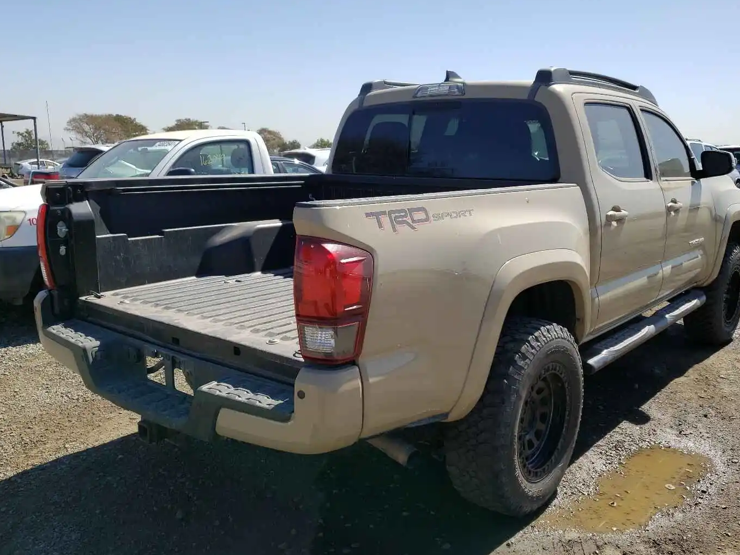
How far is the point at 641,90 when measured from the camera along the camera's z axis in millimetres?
4927

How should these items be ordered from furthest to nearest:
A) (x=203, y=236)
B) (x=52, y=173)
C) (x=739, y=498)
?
(x=52, y=173)
(x=203, y=236)
(x=739, y=498)

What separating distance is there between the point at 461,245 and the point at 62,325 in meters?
2.11

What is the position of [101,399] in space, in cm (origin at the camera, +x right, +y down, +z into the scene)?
(-193, 88, 484)

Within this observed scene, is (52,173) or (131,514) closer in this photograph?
(131,514)

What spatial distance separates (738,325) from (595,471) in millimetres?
3680

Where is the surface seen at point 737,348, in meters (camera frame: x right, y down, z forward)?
(3.31, 0.64, 6.06)

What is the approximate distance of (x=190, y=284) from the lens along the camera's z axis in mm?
3978

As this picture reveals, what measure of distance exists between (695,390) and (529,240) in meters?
2.80

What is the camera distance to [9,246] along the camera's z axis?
20.0 ft

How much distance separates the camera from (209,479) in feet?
12.3

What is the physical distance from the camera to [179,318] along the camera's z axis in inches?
125

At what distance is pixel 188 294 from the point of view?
370 centimetres

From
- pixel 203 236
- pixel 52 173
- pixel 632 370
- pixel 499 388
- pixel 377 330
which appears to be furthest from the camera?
pixel 52 173

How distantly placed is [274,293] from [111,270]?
89 centimetres

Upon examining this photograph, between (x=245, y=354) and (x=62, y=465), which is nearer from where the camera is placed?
(x=245, y=354)

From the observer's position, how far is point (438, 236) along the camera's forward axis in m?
2.67

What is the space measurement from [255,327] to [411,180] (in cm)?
175

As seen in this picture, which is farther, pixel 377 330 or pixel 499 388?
pixel 499 388

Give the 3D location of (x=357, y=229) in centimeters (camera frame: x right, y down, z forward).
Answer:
(-4, -17, 241)

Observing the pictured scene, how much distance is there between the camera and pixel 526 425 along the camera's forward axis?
3.35 meters

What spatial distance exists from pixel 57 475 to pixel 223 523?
114 centimetres

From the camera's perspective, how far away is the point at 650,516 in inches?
133
